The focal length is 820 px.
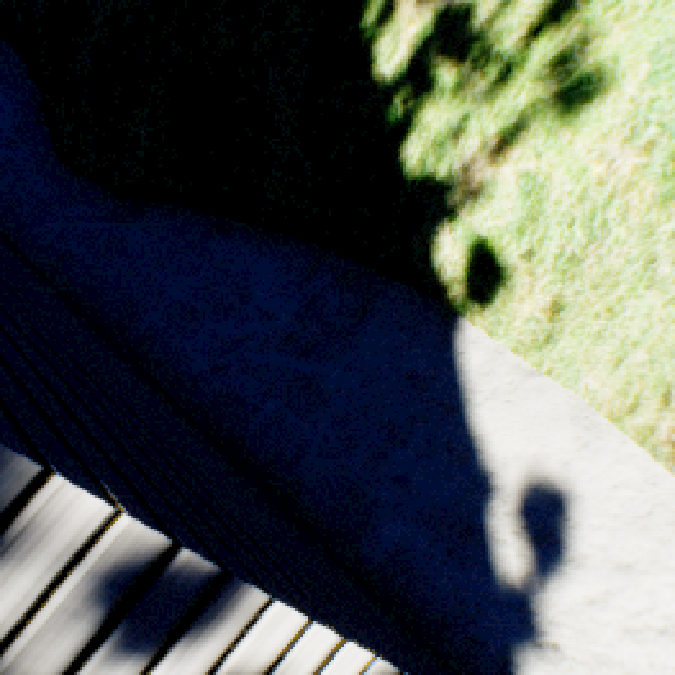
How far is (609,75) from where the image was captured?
3.68 metres

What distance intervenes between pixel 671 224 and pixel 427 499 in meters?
1.57

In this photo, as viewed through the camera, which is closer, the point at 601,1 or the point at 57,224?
the point at 601,1

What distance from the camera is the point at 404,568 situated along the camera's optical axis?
367 centimetres

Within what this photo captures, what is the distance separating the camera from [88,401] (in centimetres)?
219

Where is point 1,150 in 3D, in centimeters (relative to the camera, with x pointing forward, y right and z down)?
(814, -342, -190)

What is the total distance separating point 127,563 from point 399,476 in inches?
102

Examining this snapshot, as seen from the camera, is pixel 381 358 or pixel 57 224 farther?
pixel 57 224

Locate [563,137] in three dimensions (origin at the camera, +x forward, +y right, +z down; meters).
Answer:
(3.78, 1.01, -0.90)

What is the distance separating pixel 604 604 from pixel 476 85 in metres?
2.49

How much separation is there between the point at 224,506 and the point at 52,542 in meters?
1.10

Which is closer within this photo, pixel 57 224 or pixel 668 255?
pixel 668 255

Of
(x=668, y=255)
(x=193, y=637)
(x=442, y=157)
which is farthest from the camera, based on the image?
(x=442, y=157)

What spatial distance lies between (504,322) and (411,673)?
6.92ft

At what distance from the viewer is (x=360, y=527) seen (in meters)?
3.89

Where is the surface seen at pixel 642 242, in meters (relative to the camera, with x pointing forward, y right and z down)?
(3.48, 1.25, -0.39)

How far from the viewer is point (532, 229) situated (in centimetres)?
391

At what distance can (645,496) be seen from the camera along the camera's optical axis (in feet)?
11.0

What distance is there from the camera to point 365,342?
14.7 ft

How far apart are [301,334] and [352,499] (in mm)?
1134

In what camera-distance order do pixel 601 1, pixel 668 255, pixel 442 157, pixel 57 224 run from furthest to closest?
pixel 57 224 > pixel 442 157 > pixel 601 1 > pixel 668 255

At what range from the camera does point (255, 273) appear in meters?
5.23

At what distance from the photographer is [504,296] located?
159 inches
